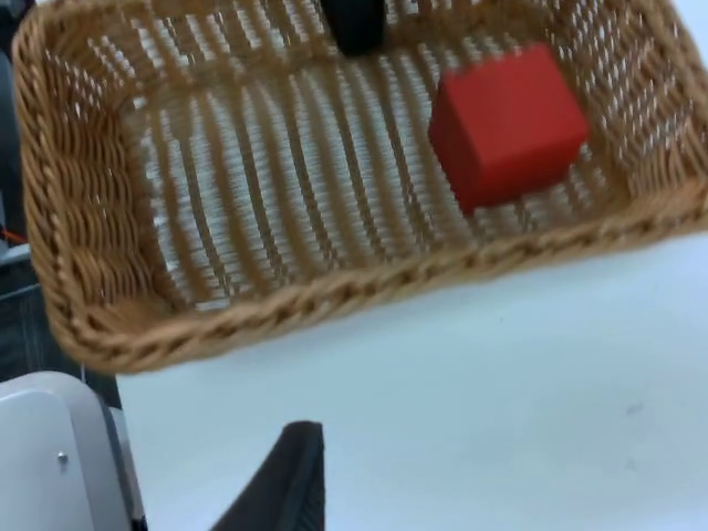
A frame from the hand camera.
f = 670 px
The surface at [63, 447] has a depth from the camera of 658 mm.
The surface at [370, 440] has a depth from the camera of 423 mm.
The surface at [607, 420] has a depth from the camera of 433 mm.
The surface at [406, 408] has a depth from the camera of 432 mm.
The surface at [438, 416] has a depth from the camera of 431 mm.
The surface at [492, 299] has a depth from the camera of 463 mm.
